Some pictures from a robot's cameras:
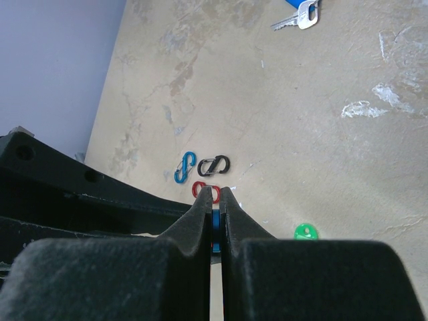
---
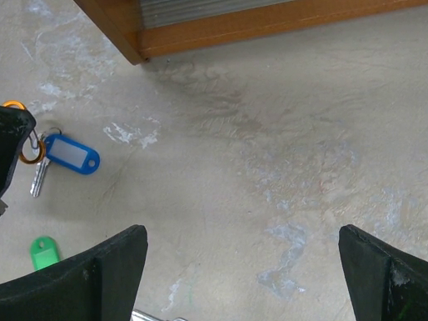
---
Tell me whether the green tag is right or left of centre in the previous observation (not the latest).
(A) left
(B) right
B
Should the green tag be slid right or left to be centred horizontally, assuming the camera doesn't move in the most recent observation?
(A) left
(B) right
B
